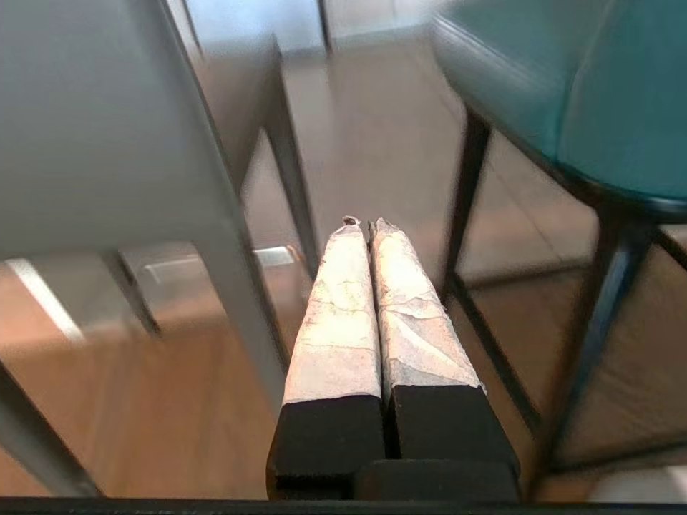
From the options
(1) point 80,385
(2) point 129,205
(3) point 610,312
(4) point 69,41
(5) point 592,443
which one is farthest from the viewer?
(1) point 80,385

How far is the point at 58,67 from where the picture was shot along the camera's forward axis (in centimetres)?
27.2

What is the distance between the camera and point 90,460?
81.2cm

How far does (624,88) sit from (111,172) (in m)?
0.34

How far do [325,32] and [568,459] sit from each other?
2202 mm

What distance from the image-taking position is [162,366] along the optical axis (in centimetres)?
95.4

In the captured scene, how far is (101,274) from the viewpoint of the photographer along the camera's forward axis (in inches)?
46.71

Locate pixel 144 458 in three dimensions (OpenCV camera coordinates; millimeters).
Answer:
(-355, 360, 805)

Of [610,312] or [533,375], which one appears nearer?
[610,312]

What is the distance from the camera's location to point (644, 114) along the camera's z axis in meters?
0.29

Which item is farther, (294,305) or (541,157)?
(294,305)

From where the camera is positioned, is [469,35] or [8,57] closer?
[8,57]

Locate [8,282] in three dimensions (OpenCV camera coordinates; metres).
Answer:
(-0.926, 0.070, 1.235)

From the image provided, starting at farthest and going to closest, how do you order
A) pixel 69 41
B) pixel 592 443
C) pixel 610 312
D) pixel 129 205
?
pixel 592 443
pixel 610 312
pixel 129 205
pixel 69 41

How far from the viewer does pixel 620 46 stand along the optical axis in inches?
11.00

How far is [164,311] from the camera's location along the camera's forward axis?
107.7cm

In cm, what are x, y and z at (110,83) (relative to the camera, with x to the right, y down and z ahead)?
(-14.3, -10.8, 28.1)

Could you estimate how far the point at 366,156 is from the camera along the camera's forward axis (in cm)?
150.3

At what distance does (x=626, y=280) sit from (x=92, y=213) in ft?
1.45

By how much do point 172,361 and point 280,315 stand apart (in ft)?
0.81

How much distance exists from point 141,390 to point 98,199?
700 mm

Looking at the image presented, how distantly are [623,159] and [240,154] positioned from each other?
29.8 cm

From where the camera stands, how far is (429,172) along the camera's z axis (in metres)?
1.38
